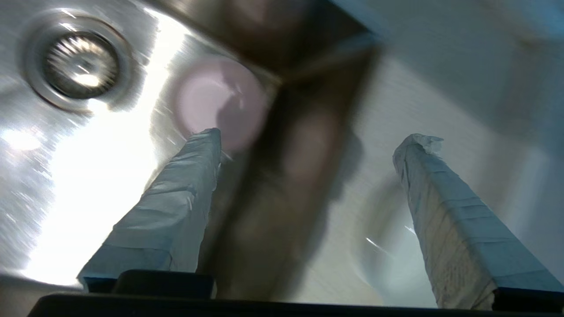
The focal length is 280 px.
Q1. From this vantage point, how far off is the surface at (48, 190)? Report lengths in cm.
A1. About 35.3 cm.

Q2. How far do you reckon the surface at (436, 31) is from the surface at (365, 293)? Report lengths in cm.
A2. It's about 25.9 cm.

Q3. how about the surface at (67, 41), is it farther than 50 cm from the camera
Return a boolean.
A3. False

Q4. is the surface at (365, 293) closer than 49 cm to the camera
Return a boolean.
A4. True

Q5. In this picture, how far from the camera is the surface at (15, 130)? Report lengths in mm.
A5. Estimated at 339 mm.

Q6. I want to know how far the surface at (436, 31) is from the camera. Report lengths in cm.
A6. Somewhere near 26.9 cm.

